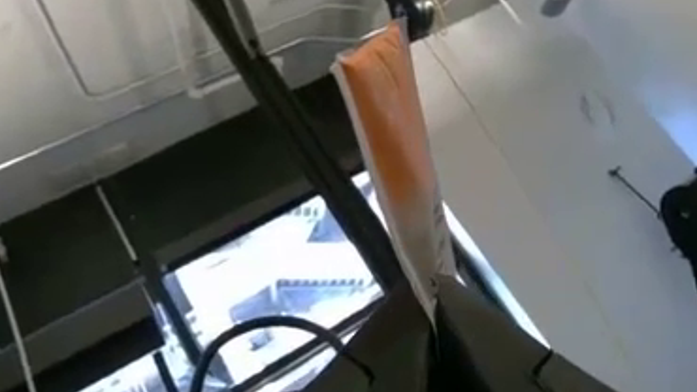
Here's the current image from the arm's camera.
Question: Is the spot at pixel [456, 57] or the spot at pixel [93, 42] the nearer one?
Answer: the spot at pixel [93, 42]

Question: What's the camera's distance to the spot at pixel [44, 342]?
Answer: 2.74 m

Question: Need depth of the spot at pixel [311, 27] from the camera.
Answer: 3.10 m

